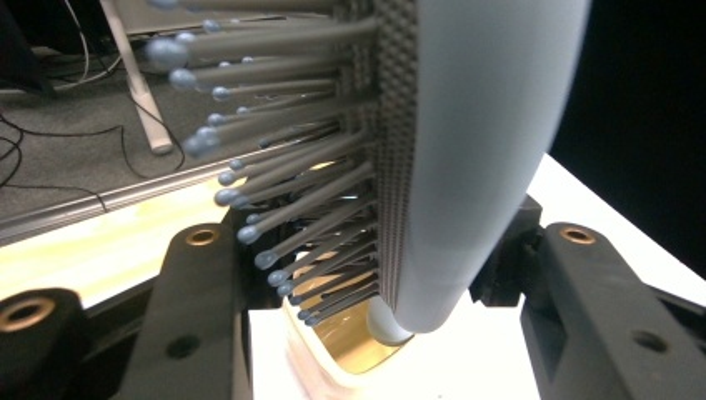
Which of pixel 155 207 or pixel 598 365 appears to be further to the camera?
pixel 155 207

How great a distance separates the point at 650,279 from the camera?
374 millimetres

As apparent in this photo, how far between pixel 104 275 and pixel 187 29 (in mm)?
1407

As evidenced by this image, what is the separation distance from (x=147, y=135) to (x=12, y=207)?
0.424 metres

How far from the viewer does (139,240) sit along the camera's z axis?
1.127ft

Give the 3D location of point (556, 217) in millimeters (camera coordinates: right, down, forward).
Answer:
(232, 19, 410)

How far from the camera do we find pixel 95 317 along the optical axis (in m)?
0.067

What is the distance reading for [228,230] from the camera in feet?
0.268

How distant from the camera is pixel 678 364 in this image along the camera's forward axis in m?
0.050

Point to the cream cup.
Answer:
[333,354]

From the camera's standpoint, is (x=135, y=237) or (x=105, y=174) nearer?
(x=135, y=237)

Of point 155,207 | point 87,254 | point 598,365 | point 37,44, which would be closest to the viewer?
point 598,365

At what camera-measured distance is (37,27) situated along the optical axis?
47.66 inches

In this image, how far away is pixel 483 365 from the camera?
0.974ft

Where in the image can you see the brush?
(433, 167)

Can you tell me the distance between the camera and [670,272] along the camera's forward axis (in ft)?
1.255

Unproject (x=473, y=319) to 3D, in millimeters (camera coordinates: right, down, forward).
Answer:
(107, 106, 322)

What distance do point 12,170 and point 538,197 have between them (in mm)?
1467

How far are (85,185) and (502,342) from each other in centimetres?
127.7
